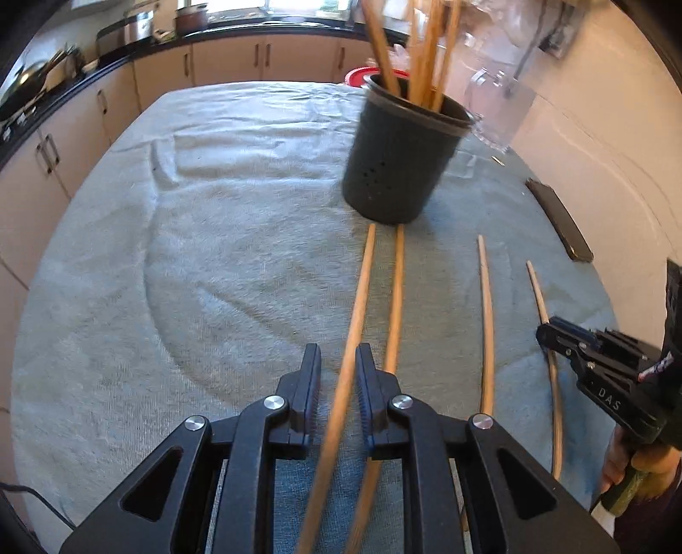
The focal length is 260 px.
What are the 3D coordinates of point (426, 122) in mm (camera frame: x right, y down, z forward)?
(51, -94, 126)

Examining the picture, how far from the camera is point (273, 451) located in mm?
63

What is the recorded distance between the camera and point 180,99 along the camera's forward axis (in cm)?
28.9

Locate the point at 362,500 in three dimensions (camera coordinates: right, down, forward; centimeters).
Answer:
(1.2, 11.0, 9.9)

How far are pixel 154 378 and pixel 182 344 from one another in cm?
2.7

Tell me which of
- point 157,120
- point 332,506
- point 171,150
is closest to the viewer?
point 332,506

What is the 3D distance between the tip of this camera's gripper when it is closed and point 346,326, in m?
0.024

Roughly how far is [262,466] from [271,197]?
0.612ft

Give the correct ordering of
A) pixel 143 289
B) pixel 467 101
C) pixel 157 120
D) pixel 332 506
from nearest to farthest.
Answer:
pixel 332 506
pixel 143 289
pixel 157 120
pixel 467 101

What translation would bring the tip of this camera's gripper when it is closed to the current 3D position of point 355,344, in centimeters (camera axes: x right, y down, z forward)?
(0.9, -0.1, 1.3)

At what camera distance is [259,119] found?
0.865 ft

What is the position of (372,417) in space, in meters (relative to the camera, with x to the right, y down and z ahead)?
(0.011, 0.042, 0.074)

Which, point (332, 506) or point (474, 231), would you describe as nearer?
point (332, 506)

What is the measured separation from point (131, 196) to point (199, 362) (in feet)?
0.564

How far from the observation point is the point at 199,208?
0.580ft

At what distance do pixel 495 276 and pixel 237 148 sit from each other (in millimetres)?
272

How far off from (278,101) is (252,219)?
251 mm

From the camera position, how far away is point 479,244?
21.3 cm

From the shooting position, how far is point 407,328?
0.519 feet

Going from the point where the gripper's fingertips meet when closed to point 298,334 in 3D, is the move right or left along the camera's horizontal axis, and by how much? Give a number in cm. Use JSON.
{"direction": "left", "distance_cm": 2.2}

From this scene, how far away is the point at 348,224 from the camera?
0.635 ft

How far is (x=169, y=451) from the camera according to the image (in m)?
0.049

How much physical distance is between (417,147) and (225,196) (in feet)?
0.485

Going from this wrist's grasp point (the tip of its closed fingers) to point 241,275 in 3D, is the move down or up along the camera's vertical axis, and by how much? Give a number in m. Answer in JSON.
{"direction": "up", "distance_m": 0.040}

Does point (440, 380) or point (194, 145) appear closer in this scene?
point (440, 380)

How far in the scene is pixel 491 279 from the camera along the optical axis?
7.71 inches

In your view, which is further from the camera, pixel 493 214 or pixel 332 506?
pixel 493 214
